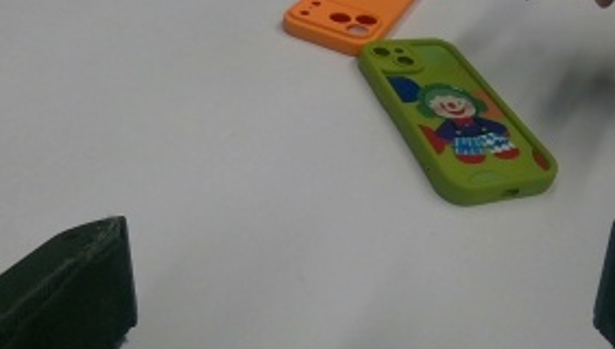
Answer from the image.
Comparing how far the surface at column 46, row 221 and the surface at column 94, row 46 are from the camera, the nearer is the surface at column 46, row 221.
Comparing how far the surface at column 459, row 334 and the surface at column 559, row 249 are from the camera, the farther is the surface at column 559, row 249.
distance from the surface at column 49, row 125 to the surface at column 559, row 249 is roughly 11.3 inches
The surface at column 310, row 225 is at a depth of 9.3 inches.
